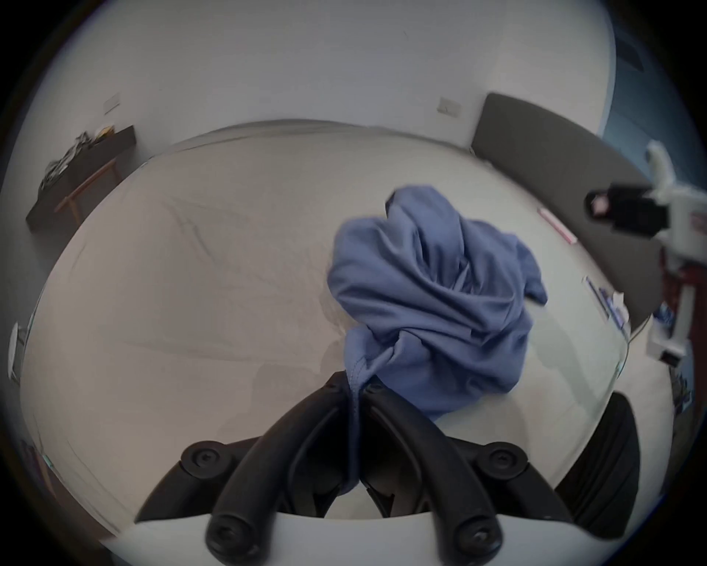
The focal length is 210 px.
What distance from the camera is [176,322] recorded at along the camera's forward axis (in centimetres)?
17.1

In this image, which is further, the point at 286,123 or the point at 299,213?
the point at 286,123

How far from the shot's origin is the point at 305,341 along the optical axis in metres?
0.186

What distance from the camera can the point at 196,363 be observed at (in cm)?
15.1

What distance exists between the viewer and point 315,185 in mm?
384

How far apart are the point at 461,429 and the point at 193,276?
1.103ft

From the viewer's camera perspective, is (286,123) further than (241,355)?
Yes

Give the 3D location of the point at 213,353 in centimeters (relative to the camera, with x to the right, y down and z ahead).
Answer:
(-13.2, 6.6, 16.1)

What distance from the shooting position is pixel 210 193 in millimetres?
341

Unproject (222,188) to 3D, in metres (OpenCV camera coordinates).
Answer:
(-0.276, -0.199, 0.354)

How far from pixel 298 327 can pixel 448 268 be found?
162 mm

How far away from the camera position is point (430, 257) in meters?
0.201

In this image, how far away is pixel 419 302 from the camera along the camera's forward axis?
6.75 inches

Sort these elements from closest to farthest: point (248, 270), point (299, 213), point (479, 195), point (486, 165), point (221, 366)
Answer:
point (221, 366), point (248, 270), point (299, 213), point (479, 195), point (486, 165)

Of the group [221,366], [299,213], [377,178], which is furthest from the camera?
[377,178]

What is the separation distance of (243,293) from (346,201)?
0.792 feet

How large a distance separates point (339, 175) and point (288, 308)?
1.164 feet

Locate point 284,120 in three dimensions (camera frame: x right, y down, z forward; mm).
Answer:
(-377, -893, 874)

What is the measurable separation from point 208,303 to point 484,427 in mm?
311

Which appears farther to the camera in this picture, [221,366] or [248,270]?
[248,270]

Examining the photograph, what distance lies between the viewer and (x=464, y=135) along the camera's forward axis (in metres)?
1.109

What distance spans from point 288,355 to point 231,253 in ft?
0.526

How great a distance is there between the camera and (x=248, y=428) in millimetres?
128
